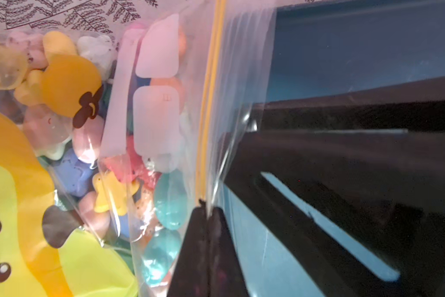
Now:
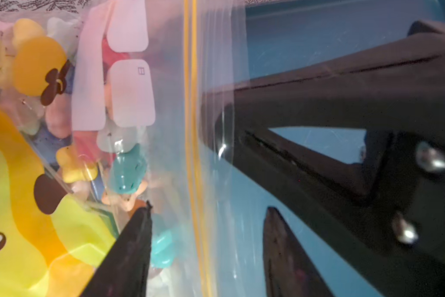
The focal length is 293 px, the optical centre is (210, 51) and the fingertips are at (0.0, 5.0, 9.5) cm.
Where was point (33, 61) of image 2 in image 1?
[62, 81]
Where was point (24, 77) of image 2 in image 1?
[52, 96]
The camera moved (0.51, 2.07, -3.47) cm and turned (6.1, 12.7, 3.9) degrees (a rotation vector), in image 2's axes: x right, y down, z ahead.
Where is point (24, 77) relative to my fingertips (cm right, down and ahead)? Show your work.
Match in image 1: (52, 96)
Lens distortion: small
Without the rotation = (52, 96) rotated by (-6.1, -12.7, -3.9) degrees = (-46, 155)
Shift in y = 155 - 77 = 78 px
Pixels from centre = 155 - 51 = 104 px
Depth = (focal length * move down - pixels from centre * move ahead) / shift = (293 * 2.07 - 104 * (-3.47)) / 78 = (606.51 - (-360.88)) / 78 = 967.39 / 78 = 12.4 cm
Right of the camera = (x - centre x) * depth / focal length = (24 - 210) * 12.4 / 293 = -7.9 cm
Down from the camera = (y - centre y) * depth / focal length = (77 - 51) * 12.4 / 293 = 1.1 cm
Offset = (right, down, depth) - fingertips = (-7.9, 1.1, 12.4) - (0.0, 5.0, 9.5) = (-7.9, -3.9, 2.9) cm
Between the fingers? no
